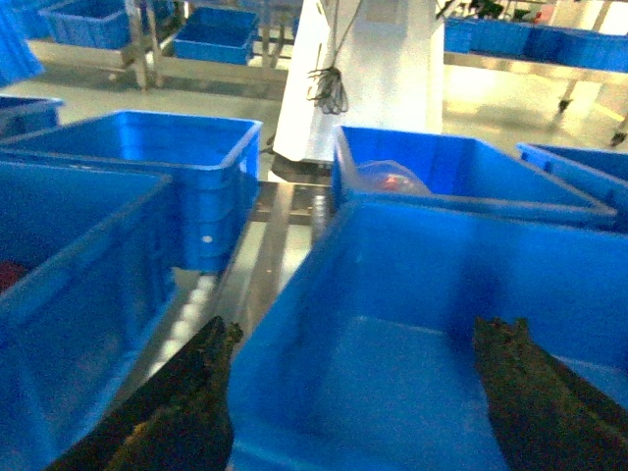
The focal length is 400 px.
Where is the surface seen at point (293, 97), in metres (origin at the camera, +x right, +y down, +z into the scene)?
(-0.092, -0.455, 1.226)

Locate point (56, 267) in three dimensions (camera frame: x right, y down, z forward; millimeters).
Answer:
(-188, 17, 276)

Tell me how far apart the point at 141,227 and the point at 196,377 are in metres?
0.38

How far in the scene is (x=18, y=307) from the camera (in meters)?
0.24

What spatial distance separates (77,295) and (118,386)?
5.06 inches

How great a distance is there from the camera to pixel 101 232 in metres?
0.33

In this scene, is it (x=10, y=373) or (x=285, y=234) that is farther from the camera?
(x=285, y=234)

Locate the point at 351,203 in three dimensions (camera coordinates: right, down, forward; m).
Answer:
(0.032, -0.046, 0.452)

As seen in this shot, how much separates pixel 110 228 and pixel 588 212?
55.1 cm

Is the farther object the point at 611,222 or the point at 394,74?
the point at 394,74

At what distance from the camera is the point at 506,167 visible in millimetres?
766

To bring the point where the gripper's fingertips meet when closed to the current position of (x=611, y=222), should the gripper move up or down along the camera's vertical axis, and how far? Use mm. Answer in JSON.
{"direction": "up", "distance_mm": 51}

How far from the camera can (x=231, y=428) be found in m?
0.09

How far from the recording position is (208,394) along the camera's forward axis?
0.253 feet

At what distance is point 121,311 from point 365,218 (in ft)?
0.91

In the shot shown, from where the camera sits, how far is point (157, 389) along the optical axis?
0.240 feet

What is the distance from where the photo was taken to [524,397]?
0.260 feet

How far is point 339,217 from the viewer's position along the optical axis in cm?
41.7

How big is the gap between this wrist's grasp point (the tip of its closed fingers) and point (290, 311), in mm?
163

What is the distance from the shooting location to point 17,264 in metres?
0.53

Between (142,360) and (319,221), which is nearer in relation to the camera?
(142,360)

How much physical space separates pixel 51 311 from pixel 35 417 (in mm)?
71

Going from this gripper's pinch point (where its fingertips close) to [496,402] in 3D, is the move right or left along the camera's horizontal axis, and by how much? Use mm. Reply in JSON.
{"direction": "right", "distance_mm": 31}

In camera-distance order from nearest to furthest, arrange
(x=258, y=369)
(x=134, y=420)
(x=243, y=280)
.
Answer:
1. (x=134, y=420)
2. (x=258, y=369)
3. (x=243, y=280)

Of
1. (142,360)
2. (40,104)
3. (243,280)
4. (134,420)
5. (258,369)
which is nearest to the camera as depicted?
(134,420)

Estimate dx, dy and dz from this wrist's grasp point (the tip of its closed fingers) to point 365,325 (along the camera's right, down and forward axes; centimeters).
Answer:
(4.4, 7.9, 39.6)

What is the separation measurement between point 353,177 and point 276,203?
0.34 meters
